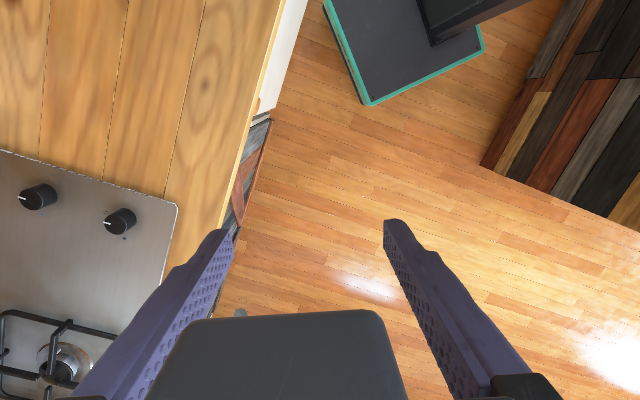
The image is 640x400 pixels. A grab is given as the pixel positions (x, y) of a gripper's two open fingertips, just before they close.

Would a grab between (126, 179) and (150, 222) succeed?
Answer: No

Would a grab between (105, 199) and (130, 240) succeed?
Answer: Yes

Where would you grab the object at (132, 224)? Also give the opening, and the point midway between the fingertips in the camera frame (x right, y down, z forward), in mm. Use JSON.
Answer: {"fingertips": [[111, 204], [136, 232]], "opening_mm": 56, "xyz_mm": [-307, 30, 486]}

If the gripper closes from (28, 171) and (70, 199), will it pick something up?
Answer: No

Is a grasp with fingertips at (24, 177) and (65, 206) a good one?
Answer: Yes

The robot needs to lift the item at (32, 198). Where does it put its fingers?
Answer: [[31, 177], [54, 211]]

